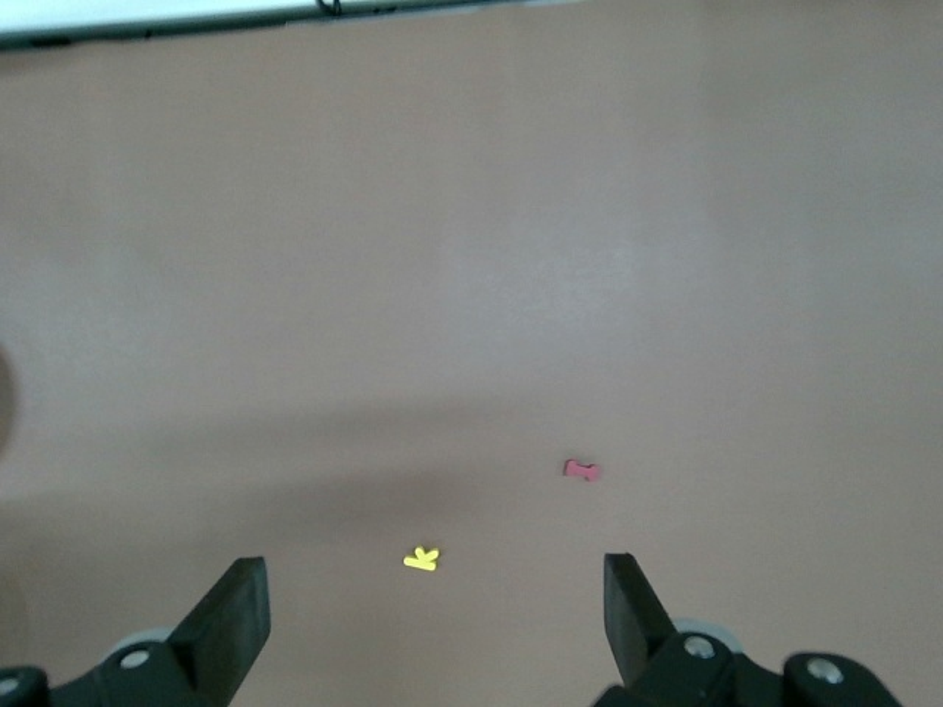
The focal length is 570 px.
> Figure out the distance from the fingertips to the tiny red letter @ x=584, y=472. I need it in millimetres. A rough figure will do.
437mm.
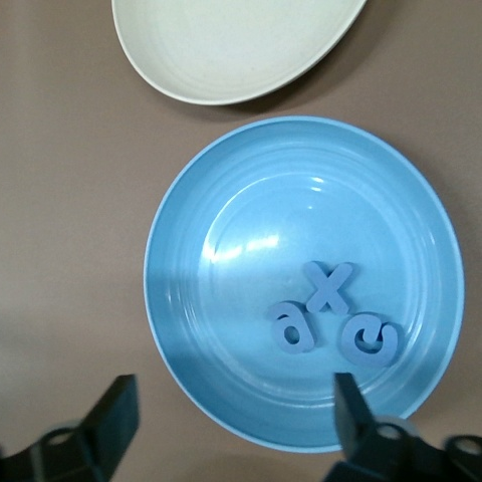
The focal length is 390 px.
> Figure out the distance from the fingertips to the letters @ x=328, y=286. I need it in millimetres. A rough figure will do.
96mm.
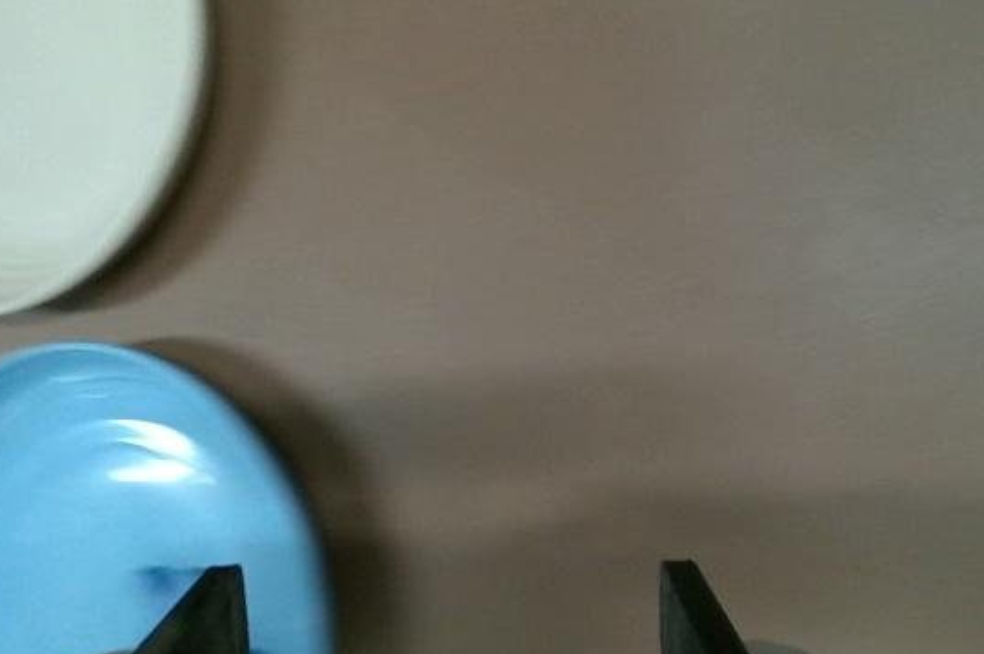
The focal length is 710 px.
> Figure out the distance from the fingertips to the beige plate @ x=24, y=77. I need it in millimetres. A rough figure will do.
291mm.
